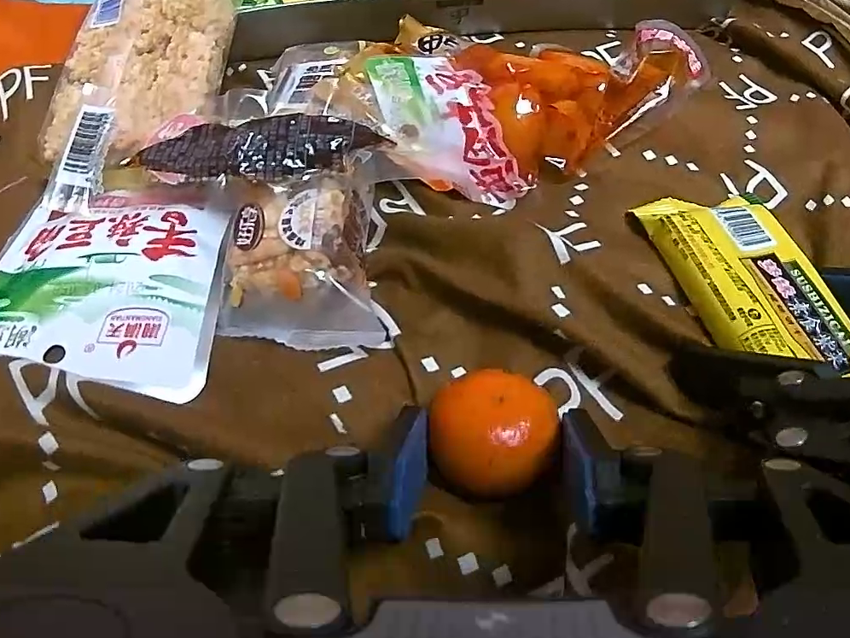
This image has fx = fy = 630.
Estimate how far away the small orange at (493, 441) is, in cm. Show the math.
Physical span: about 3.2 cm
Endpoints: (493, 368), (493, 499)
Span in pixels = 499 - 368 = 131 px
Distance from the camera = focal length * physical span / span in pixels = 630 * 3.2 / 131 = 15.4 cm
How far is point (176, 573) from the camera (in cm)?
6.0
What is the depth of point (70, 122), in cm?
20.2
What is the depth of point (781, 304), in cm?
18.9
